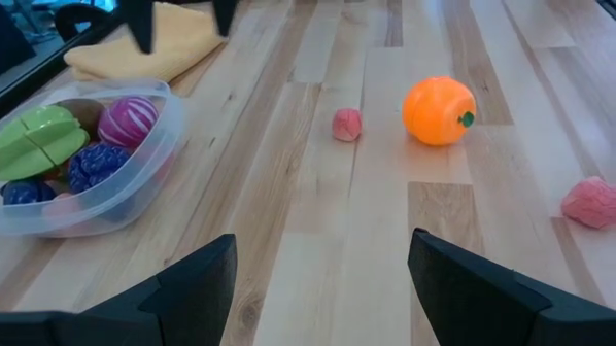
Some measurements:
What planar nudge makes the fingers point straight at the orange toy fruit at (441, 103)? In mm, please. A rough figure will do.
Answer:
Right 107mm, up 30mm
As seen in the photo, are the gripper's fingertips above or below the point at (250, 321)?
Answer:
Above
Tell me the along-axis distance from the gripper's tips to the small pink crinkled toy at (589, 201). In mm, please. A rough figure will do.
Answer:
98mm
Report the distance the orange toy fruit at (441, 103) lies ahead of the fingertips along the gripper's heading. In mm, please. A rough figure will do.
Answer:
170mm
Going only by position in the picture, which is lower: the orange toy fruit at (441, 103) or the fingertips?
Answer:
The fingertips
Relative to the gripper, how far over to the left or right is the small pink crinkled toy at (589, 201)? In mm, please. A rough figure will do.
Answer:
Right 179mm
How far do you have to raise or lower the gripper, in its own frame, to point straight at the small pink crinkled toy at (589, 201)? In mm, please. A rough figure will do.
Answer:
Down 23mm
